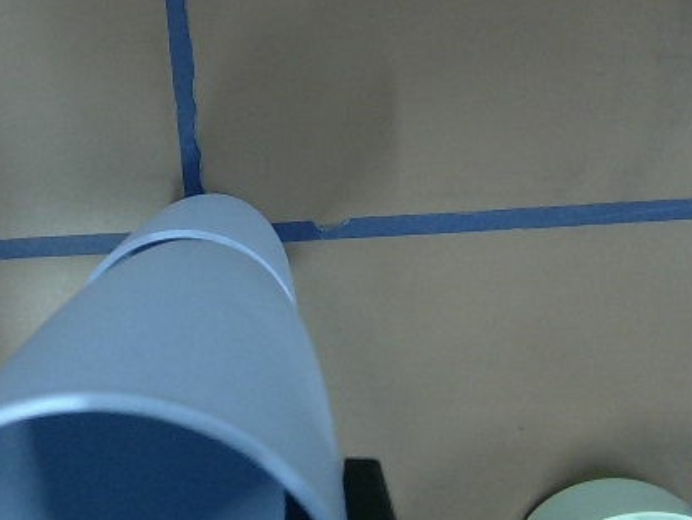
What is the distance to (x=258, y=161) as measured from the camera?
34.9 centimetres

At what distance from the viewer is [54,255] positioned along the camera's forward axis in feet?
1.18

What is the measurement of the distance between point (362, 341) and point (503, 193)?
0.314 ft

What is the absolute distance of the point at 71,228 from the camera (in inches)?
13.95

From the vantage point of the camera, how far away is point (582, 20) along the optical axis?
0.34m

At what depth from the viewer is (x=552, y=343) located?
0.39 m

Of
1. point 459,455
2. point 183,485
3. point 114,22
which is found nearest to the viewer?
point 183,485

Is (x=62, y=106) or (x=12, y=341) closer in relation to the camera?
(x=62, y=106)

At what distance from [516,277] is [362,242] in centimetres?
7.4

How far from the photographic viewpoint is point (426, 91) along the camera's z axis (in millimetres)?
343

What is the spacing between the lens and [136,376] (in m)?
0.12

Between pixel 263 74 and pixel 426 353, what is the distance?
0.15 m

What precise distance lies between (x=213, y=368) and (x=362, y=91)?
23.0 cm

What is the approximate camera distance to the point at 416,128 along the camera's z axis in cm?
34.8

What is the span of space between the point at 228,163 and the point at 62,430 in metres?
0.19

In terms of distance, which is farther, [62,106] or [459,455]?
[459,455]

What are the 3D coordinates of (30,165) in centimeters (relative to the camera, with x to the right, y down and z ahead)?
(-14.4, -4.3, 34.4)

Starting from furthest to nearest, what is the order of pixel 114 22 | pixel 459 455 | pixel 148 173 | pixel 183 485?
pixel 459 455
pixel 148 173
pixel 114 22
pixel 183 485

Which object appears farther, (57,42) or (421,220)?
(421,220)

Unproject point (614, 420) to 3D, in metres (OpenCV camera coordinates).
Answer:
(0.131, 0.078, 0.400)

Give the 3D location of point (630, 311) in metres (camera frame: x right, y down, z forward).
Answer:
(0.133, 0.024, 0.381)

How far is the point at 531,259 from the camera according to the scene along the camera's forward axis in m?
0.37

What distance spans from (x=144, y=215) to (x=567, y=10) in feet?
0.67
